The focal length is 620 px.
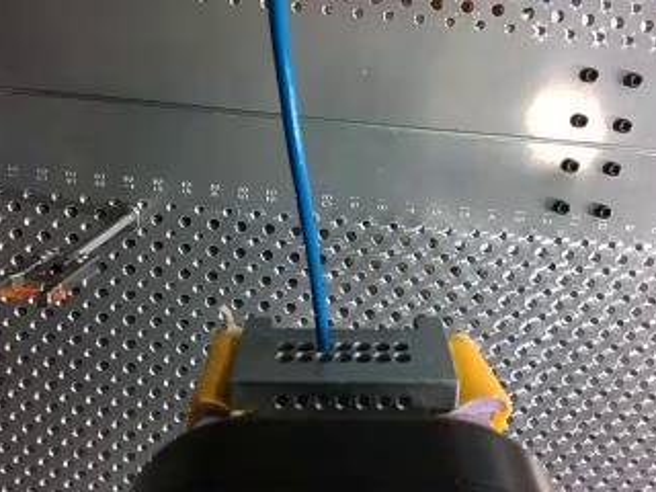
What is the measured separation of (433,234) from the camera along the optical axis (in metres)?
0.449

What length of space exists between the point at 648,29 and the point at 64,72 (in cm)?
38.7

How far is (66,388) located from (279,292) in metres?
0.185

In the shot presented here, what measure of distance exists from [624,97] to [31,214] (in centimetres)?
41.9

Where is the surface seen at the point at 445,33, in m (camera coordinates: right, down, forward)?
(0.078, -0.139, 0.410)

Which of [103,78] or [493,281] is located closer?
[103,78]

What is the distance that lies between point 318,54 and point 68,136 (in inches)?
7.09

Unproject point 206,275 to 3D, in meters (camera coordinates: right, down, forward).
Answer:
(-0.090, 0.022, 0.458)

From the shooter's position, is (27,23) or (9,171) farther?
(9,171)

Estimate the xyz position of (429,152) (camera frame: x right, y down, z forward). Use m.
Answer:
(0.071, -0.065, 0.432)

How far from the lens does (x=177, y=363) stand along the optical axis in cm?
47.7

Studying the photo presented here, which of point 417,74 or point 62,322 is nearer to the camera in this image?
point 417,74

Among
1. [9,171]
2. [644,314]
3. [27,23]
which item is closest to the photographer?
[27,23]

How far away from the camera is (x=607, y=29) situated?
1.343 feet

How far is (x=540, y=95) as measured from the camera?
1.381 ft

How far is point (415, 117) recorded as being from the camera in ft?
1.395

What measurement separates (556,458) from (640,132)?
10.38 inches

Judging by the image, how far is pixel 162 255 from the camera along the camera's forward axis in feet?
1.484

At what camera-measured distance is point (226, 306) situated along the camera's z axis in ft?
1.522

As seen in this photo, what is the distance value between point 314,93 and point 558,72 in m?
0.164

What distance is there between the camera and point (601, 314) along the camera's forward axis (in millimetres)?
465

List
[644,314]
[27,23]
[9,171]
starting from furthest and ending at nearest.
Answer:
[644,314] > [9,171] > [27,23]

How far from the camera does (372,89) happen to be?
0.420m
